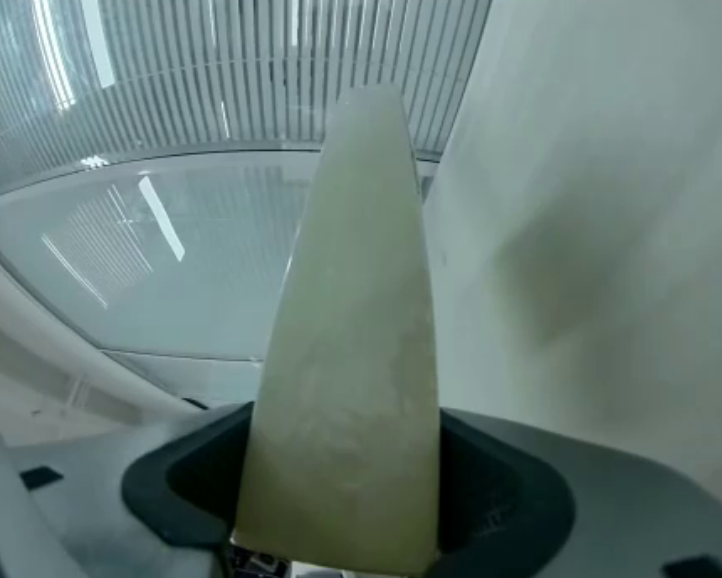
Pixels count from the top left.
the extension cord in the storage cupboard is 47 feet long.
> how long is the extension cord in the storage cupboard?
the extension cord is 47 feet long.
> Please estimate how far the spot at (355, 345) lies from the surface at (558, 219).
Approximately 24.4cm.
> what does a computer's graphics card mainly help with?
drawing images on the screen
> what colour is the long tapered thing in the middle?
pale yellowish green
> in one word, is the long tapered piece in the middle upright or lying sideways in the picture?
upright
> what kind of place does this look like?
it looks like an indoor space with plain pale walls, glass panels and a ribbed surface.
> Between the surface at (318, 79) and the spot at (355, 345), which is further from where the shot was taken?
The surface at (318, 79).
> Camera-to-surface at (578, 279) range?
Approximately 19.0cm.
